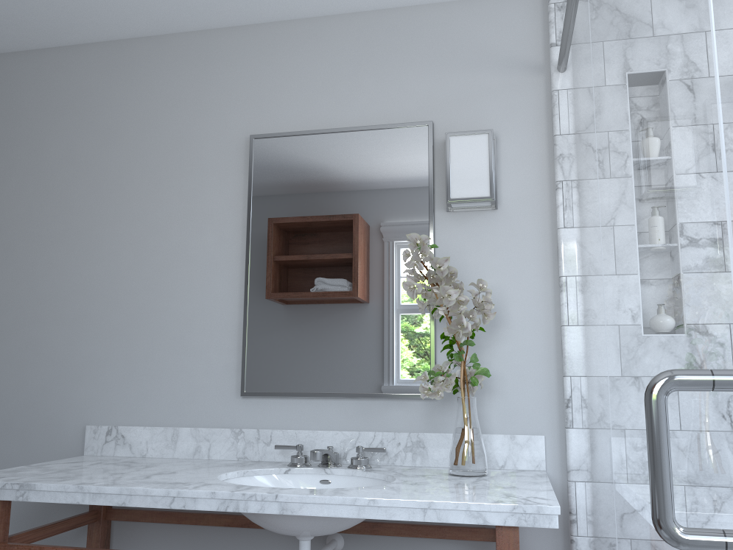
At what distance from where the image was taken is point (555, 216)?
2215mm

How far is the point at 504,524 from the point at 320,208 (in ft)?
4.23

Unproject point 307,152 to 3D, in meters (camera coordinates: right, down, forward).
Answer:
(-0.22, -0.46, 2.42)

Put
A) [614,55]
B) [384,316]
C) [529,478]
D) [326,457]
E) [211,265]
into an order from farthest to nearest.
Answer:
[614,55] → [211,265] → [384,316] → [326,457] → [529,478]

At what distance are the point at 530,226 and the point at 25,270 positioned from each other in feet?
6.49

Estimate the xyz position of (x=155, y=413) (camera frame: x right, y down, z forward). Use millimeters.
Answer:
(-777, 511, 2409)

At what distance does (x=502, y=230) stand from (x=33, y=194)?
189cm

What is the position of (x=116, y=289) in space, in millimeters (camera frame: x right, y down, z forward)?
(-968, 57, 2525)

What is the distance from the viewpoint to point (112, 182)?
261 cm

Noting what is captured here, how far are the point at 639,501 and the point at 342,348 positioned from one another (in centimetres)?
109

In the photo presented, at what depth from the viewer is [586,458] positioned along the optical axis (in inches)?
109

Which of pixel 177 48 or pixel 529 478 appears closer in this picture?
pixel 529 478

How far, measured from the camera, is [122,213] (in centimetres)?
257

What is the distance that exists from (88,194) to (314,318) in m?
1.09

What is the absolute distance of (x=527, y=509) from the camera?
149 centimetres

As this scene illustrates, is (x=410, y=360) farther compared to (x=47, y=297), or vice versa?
(x=47, y=297)

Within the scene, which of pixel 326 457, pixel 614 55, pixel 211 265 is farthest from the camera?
pixel 614 55

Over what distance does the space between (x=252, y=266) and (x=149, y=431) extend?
707 mm

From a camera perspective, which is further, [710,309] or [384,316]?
[710,309]

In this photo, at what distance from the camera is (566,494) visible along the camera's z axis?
207 cm

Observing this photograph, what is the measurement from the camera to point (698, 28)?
119 inches

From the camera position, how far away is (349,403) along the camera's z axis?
2261 mm

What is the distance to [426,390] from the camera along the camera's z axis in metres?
1.92
